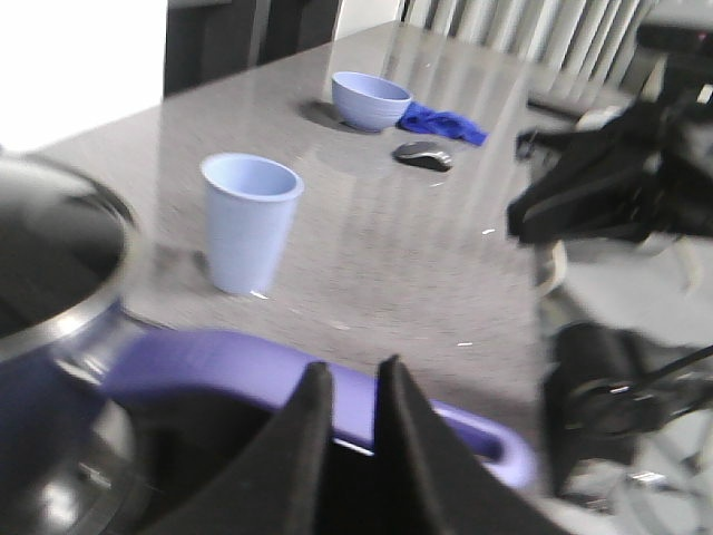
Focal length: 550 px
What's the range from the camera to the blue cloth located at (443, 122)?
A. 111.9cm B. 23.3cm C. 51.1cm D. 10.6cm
A
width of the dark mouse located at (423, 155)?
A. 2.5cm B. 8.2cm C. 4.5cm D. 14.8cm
C
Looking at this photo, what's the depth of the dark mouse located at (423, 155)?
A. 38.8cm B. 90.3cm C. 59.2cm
B
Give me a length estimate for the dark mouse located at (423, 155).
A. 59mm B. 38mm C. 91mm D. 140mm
C
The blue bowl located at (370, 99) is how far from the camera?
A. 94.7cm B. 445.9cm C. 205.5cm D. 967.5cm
A
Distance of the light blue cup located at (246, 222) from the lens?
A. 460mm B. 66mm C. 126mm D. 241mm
A
